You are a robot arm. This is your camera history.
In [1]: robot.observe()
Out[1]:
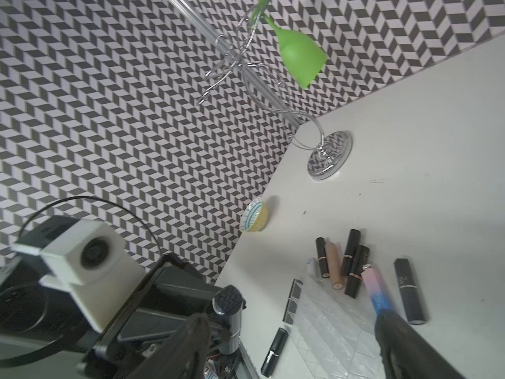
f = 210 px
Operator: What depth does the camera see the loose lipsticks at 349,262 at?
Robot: 313 millimeters
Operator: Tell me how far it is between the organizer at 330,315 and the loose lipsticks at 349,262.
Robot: 79 millimeters
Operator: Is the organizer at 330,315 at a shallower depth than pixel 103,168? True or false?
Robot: true
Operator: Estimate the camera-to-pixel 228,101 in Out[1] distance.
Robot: 843 millimeters
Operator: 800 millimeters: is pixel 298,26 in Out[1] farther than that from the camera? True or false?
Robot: false
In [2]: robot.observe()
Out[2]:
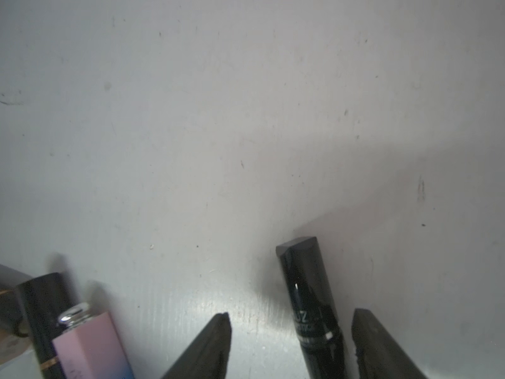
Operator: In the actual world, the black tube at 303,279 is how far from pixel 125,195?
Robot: 123 millimeters
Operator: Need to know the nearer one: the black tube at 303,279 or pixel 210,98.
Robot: the black tube at 303,279
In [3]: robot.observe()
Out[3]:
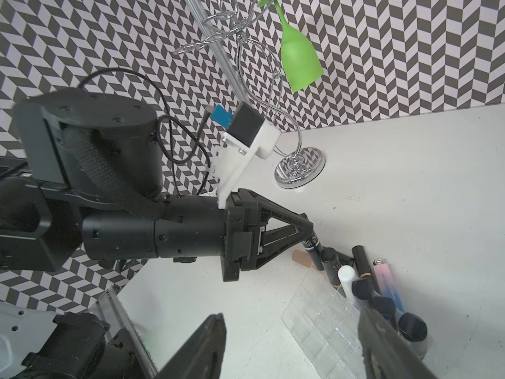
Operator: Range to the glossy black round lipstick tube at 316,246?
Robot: 262 millimeters
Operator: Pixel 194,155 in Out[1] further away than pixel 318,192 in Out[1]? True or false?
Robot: true
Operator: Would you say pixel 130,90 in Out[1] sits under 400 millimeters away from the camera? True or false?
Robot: false
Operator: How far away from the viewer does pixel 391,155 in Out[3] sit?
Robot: 438 millimeters
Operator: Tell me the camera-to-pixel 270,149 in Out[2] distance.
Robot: 114 millimeters
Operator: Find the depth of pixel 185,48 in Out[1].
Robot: 770 millimeters
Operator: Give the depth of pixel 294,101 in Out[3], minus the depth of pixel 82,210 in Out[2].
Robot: 538 millimeters
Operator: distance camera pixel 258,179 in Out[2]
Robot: 116 millimeters
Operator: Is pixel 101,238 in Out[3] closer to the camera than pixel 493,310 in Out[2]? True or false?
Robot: false
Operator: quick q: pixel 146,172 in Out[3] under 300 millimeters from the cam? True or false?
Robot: true
